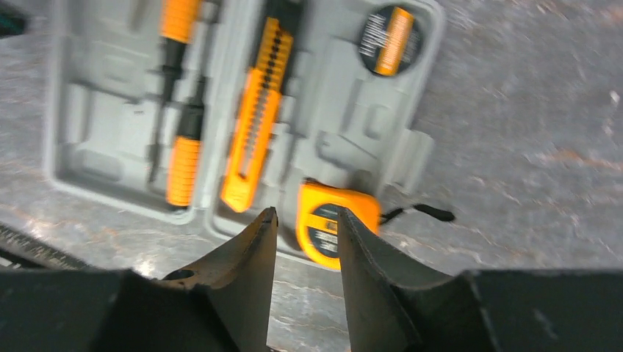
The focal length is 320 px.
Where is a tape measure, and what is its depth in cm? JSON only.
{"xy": [323, 198], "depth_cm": 22.8}
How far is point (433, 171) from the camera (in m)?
0.25
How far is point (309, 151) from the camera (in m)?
0.24
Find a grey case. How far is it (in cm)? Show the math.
Position in the image: (342, 142)
Opposite edges: (46, 132), (420, 132)
Span in pixels = 420 - 46 = 374 px
Physical span ≈ 29.0 cm
Depth = focal length × physical span / span in pixels = 320 × 29.0 / 374 = 24.8 cm
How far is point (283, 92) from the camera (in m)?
0.22
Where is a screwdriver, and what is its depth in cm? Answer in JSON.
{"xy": [174, 21], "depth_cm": 20.9}
